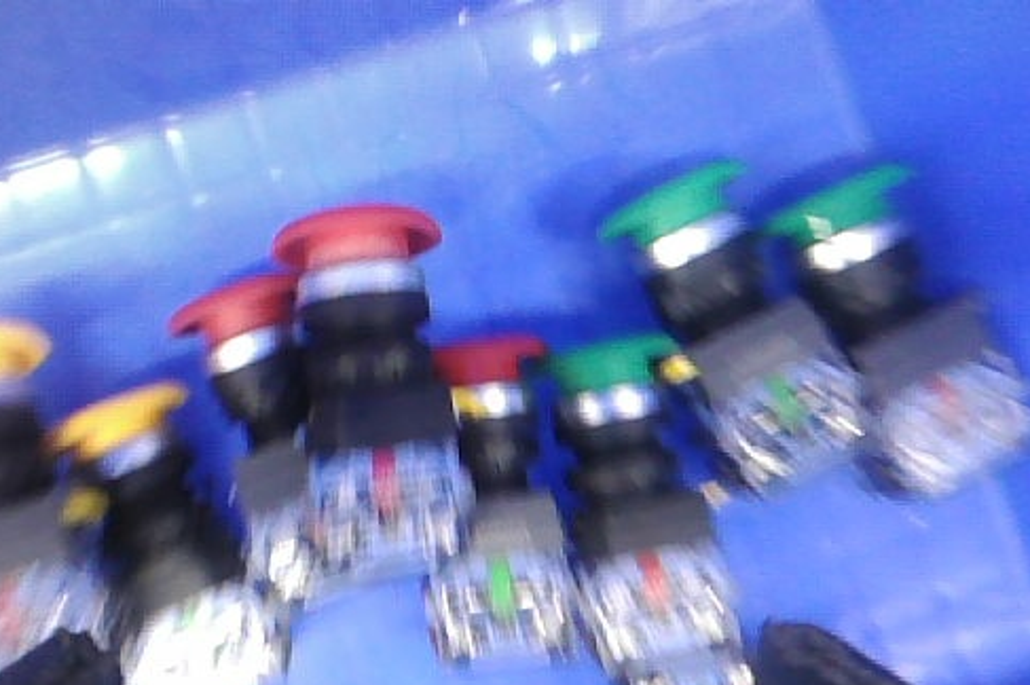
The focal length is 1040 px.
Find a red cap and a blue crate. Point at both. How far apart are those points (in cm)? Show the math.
Red cap: pixel (328, 237), depth ≈ 21.6 cm
Blue crate: pixel (70, 163), depth ≈ 26.4 cm
Offset across the image ≈ 7.5 cm
Depth offset = 26.4 - 21.6 = 4.8 cm
Straight-line distance = sqrt(offset across the image^2 + depth offset^2) = sqrt(7.5^2 + 4.8^2) = 8.9 cm
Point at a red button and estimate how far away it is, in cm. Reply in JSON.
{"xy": [479, 360], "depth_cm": 23.9}
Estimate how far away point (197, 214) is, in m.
0.265
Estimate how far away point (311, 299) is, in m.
0.219
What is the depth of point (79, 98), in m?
0.265
